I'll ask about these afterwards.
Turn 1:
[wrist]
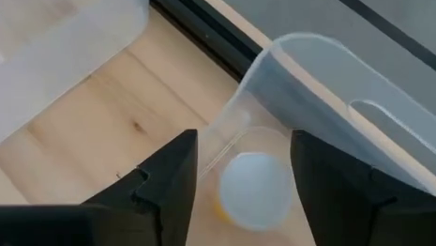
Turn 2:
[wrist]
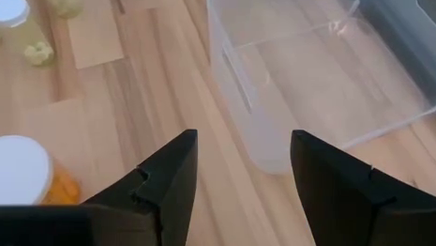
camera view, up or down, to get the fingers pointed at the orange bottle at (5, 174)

down

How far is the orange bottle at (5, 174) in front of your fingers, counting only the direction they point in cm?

3.3 centimetres

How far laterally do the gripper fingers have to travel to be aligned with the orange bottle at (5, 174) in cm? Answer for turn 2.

left by 12.1 centimetres

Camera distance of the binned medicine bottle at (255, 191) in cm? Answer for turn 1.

14.6 centimetres

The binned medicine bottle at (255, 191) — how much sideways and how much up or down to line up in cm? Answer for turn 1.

right by 0.6 centimetres, down by 4.1 centimetres

